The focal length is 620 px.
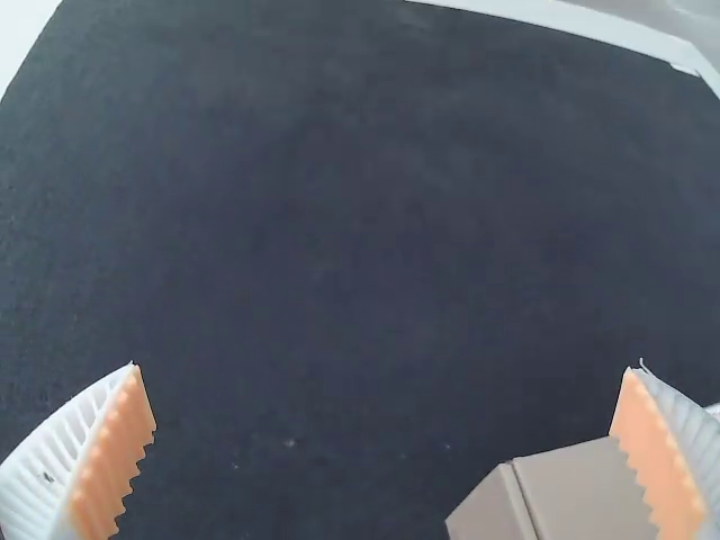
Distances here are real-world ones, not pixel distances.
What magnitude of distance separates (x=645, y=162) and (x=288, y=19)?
44.4 cm

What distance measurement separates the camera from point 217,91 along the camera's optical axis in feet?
1.78

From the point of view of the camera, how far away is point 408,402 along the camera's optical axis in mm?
380

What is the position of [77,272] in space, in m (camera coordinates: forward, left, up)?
(0.379, 0.215, 0.006)

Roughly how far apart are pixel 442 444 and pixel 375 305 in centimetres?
10.9

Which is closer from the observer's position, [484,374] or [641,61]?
[484,374]

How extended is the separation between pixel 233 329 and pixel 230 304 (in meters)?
0.02

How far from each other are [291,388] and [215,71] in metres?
0.35

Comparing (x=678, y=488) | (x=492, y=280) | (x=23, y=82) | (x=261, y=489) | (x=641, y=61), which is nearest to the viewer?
(x=678, y=488)

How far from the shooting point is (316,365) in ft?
1.25

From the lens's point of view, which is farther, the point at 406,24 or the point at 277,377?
the point at 406,24

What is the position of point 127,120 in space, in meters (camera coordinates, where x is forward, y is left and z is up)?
(0.490, 0.231, 0.142)

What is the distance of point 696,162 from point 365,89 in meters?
0.43

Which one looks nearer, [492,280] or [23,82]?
[492,280]

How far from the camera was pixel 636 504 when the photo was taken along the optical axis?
25.9cm

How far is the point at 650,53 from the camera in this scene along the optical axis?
0.90 metres

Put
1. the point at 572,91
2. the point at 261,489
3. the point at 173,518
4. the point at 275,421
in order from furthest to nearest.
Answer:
the point at 572,91, the point at 275,421, the point at 261,489, the point at 173,518

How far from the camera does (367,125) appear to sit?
553 mm

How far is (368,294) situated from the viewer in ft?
1.40

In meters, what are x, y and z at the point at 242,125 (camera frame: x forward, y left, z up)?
(0.515, 0.127, 0.136)

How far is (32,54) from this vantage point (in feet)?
1.75

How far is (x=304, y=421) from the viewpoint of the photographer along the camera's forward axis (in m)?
0.35

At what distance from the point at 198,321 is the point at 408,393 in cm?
14.1
